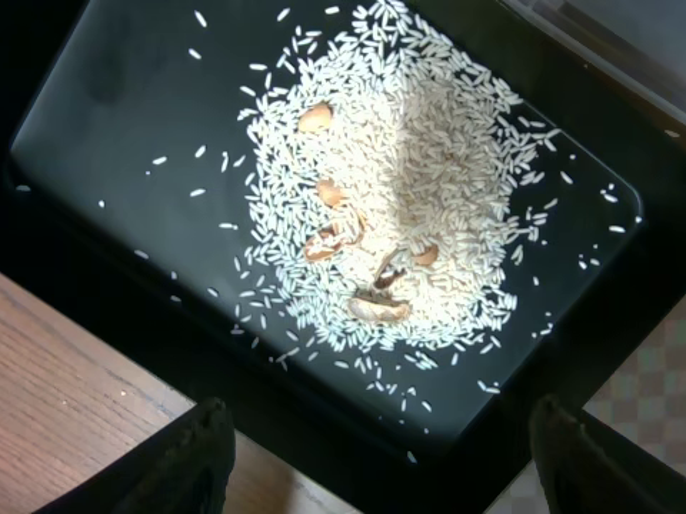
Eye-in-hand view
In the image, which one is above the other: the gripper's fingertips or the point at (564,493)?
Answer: the gripper's fingertips
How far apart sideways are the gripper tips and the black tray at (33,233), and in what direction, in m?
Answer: left: 0.150m
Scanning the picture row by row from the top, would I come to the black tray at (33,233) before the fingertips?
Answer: yes
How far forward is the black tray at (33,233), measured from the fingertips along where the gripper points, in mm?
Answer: 114mm
